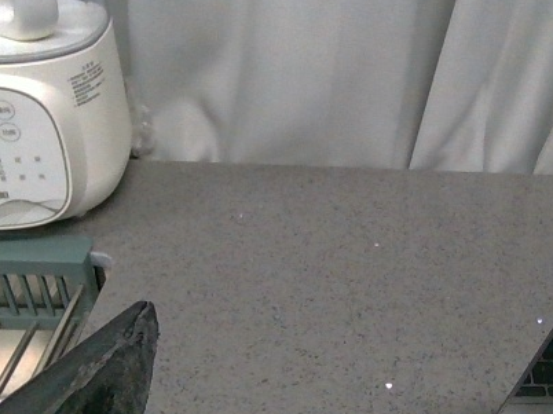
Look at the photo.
### What lateral offset separates the white blender at (8, 116) from the gripper's fingertips in millimetres? Leave out the unit. Use signs: + is left.
265

### What distance along the pointing axis separates the jaws from the white blender at (8, 116) in millimetres? Leave out the unit.
340

